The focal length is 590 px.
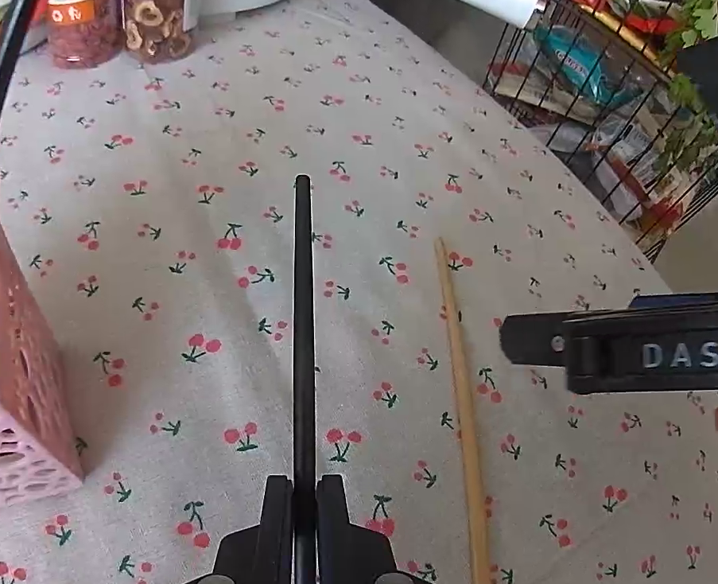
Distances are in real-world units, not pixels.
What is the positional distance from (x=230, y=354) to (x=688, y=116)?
1.399 ft

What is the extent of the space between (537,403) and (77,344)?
226 mm

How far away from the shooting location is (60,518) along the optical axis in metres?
0.15

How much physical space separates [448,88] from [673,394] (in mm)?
297

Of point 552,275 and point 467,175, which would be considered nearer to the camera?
point 552,275

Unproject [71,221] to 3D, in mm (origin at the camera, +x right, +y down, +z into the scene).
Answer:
(-151, -43, 229)

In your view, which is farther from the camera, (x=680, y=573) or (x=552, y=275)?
(x=552, y=275)

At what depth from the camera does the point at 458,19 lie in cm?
122.3

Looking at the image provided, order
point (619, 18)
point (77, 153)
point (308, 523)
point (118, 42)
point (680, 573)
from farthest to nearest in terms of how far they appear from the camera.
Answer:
point (619, 18) → point (118, 42) → point (77, 153) → point (680, 573) → point (308, 523)

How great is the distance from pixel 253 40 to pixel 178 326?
28.0 centimetres

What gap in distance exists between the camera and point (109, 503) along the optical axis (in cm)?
16.0

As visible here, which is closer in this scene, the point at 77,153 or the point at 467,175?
the point at 77,153

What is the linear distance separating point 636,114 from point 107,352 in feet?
1.71

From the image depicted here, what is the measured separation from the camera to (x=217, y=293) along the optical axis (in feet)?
0.74

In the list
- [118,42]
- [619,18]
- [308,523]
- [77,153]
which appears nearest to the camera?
[308,523]

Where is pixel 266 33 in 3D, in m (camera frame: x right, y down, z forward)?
(-0.073, -0.229, 0.382)

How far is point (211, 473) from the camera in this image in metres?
0.18

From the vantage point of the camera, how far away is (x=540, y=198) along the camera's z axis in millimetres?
339

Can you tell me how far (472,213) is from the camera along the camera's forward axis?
30.8 cm

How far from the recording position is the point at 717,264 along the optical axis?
107.8cm

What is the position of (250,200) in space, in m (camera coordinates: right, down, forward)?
(-0.060, -0.052, 0.267)

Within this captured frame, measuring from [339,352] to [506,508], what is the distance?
0.11 m

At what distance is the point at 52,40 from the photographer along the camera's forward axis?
0.28m
